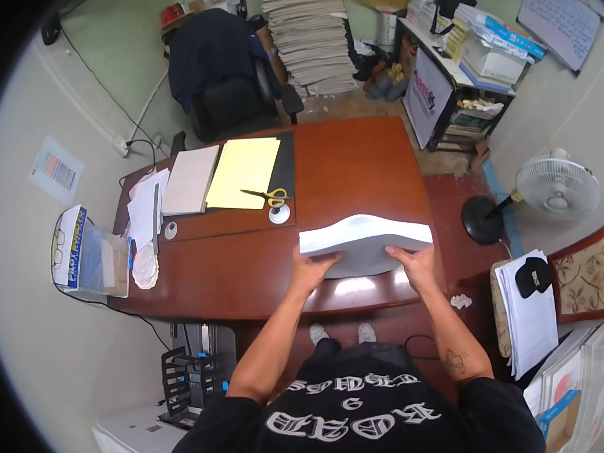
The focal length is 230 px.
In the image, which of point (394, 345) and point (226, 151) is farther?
point (226, 151)

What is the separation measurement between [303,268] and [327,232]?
0.096 meters

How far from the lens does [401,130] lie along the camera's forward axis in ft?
2.378

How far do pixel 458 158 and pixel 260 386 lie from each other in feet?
6.028

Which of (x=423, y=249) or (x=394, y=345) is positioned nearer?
(x=423, y=249)

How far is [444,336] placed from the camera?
0.316m

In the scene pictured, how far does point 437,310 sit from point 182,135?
131.8 centimetres

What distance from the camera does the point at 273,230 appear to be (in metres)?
0.701

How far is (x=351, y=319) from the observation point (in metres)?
1.389

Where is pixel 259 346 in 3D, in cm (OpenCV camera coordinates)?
(-8.1, 21.0, 36.8)

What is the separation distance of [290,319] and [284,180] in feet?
1.560

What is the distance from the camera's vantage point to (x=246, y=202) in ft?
2.413

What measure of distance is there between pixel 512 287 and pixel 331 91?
6.656ft

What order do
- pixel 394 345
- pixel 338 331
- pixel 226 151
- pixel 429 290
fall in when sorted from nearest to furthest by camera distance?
pixel 429 290, pixel 394 345, pixel 226 151, pixel 338 331

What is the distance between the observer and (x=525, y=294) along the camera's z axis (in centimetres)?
66.4

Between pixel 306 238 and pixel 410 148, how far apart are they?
1.878 feet

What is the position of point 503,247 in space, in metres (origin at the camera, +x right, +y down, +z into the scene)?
(1.369, 0.143, 1.139)

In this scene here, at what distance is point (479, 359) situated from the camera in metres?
0.259

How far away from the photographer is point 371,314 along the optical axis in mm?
1400

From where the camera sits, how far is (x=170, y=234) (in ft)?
2.513

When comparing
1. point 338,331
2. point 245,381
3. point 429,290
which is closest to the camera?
point 245,381

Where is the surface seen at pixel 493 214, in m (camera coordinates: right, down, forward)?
(1.316, -0.089, 1.197)

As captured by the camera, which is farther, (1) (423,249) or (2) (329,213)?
(2) (329,213)
